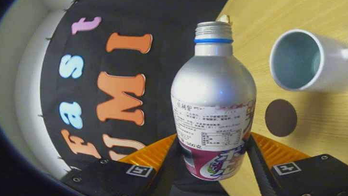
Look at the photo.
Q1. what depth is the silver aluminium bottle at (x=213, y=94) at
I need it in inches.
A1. ~3.5 in

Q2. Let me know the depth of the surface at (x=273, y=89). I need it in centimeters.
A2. ~21.2 cm

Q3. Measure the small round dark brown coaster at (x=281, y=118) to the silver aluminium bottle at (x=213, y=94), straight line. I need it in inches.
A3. ~6.8 in

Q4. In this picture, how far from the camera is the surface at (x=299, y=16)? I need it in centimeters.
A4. ~13.3 cm

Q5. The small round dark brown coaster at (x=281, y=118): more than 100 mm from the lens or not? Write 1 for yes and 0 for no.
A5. 1

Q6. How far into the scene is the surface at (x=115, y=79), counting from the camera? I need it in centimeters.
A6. ~68.0 cm

